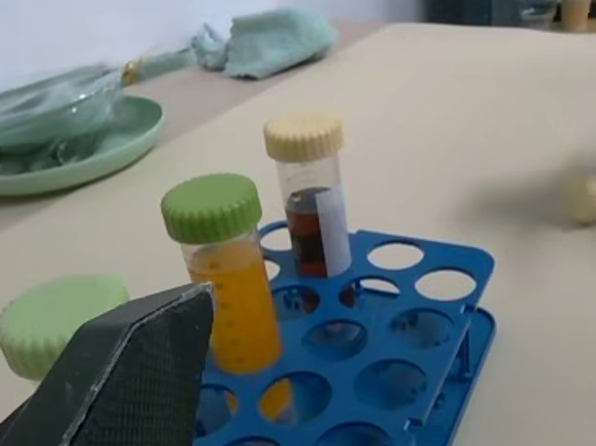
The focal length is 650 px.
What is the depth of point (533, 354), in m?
0.312
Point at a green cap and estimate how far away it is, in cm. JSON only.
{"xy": [214, 207], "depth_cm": 21.5}
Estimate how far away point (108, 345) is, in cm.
7.1
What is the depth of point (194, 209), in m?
0.214
